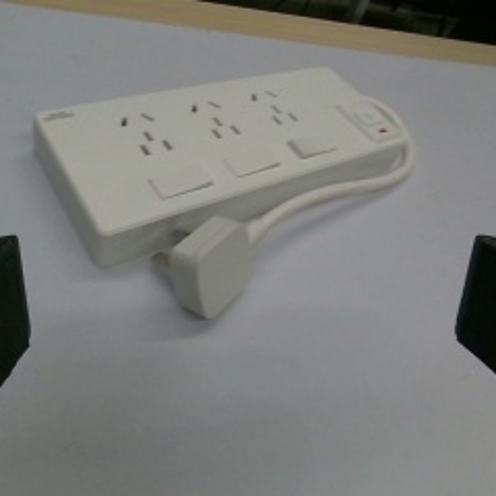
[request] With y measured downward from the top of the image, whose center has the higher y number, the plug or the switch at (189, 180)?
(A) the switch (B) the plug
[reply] B
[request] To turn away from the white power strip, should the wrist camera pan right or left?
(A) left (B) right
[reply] B
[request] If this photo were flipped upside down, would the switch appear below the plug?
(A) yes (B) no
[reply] A
